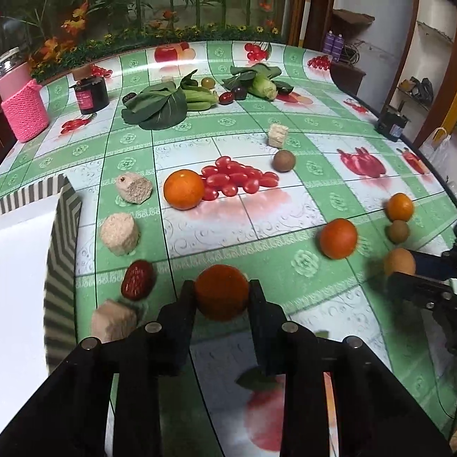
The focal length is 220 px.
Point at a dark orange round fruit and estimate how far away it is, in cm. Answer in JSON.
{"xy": [220, 288], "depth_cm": 10.5}
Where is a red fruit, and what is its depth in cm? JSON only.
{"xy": [138, 281], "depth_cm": 12.5}
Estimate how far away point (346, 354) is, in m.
0.058
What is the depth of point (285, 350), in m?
0.067
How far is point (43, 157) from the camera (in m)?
0.218
